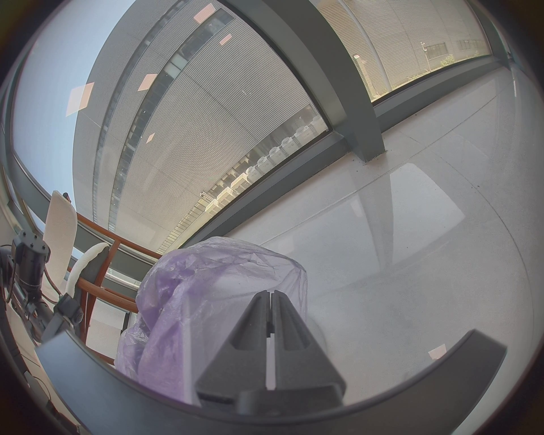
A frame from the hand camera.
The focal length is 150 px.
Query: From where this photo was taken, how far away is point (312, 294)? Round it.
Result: 0.26 metres
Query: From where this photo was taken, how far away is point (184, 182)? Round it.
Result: 0.53 metres
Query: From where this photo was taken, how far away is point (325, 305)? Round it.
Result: 0.23 metres
